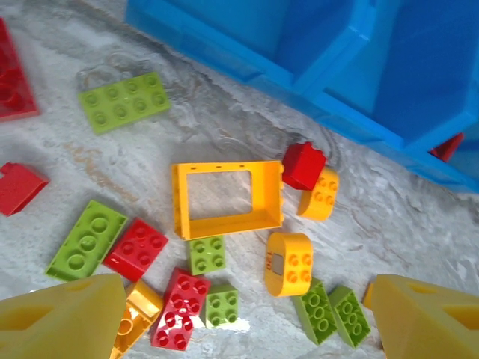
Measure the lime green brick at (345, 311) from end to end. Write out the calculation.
True size ≈ 7.0 cm
Edge pixels: (336, 289), (360, 343)
Size in the image = √((360 − 336)² + (343 − 289)²) = 59 px
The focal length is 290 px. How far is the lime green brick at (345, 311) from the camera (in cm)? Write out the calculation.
Depth = focal length × true size ÷ size in the image = 290 × 7.0 ÷ 59 = 34.4 cm
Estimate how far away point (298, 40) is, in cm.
27.4
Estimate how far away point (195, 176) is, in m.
0.277
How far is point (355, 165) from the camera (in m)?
0.363
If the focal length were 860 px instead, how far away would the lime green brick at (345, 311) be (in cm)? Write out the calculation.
Depth = focal length × true size ÷ size in the image = 860 × 7.0 ÷ 59 = 102.0 cm
